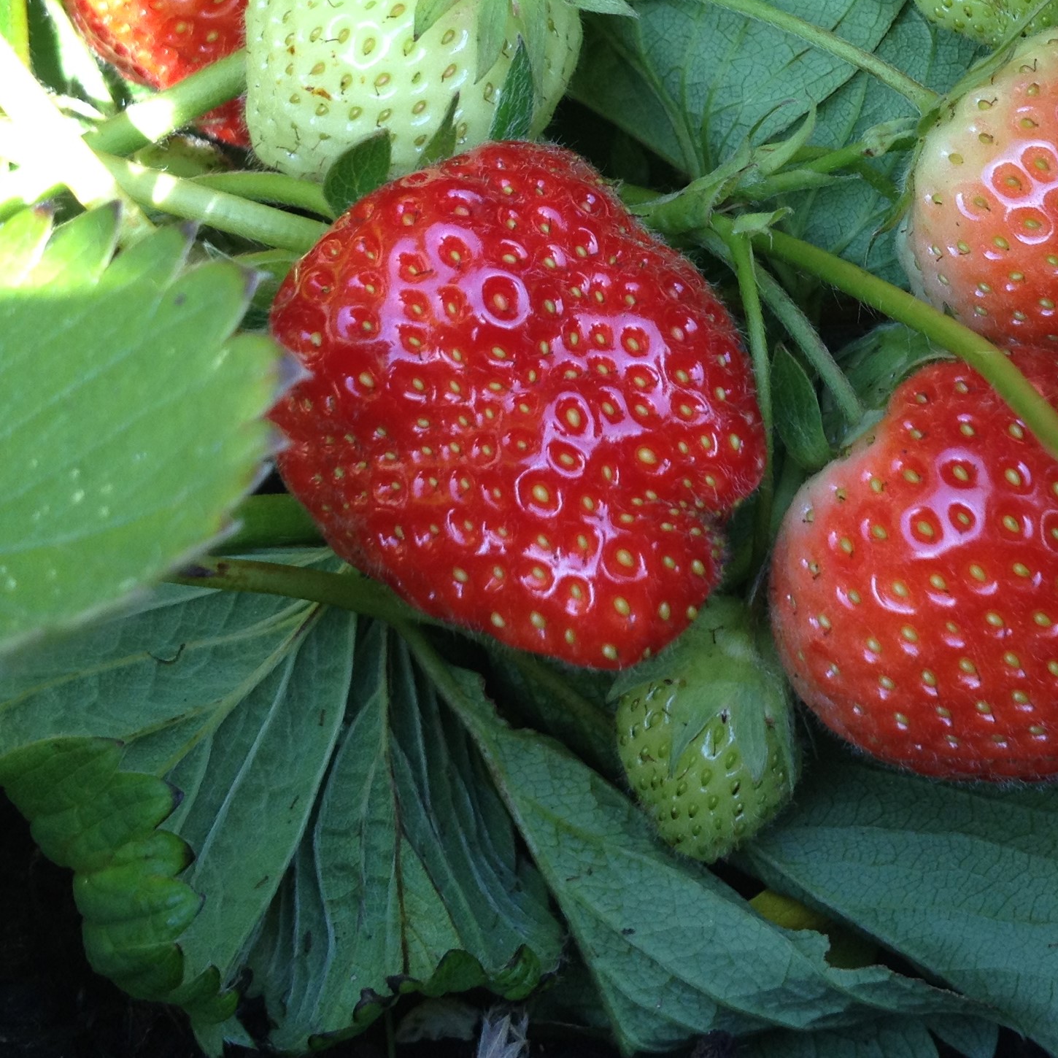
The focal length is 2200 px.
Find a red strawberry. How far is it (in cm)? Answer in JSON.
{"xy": [519, 405], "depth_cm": 15.9}
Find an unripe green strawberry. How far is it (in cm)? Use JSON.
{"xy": [400, 22], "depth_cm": 17.3}
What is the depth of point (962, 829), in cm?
18.8
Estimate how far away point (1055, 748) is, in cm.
17.0
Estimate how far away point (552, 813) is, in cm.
19.1
